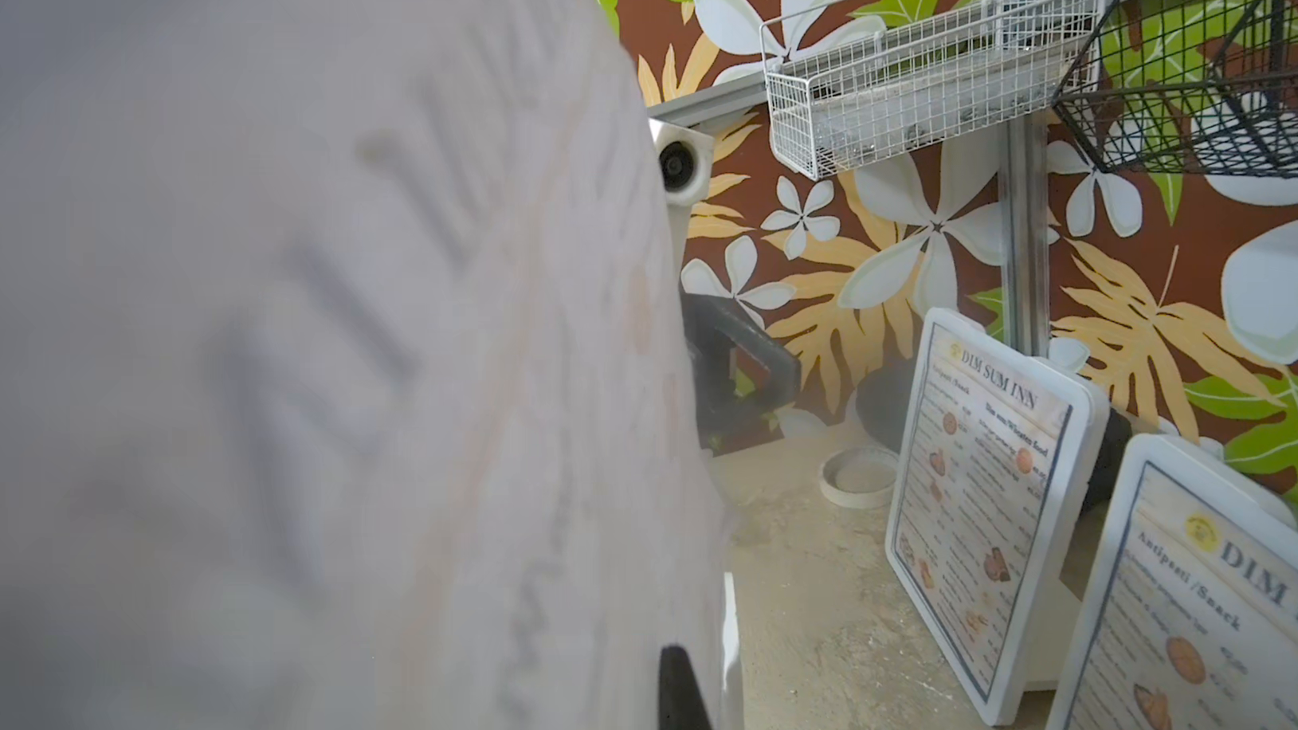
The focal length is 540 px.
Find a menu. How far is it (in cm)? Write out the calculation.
Pixel: (994, 415)
Edges: (955, 667), (1016, 353)
Size in pixels = √((1016 − 955)² + (667 − 353)²) = 320 px
True size ≈ 21.6 cm
Depth = focal length × true size / size in pixels = 540 × 21.6 / 320 = 36.5 cm
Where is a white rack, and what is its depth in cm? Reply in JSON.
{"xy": [956, 72], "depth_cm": 48.1}
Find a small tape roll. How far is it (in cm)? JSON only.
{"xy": [860, 455], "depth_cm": 62.6}
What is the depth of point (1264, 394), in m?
0.454
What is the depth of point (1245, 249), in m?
0.440
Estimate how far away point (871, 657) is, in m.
0.414
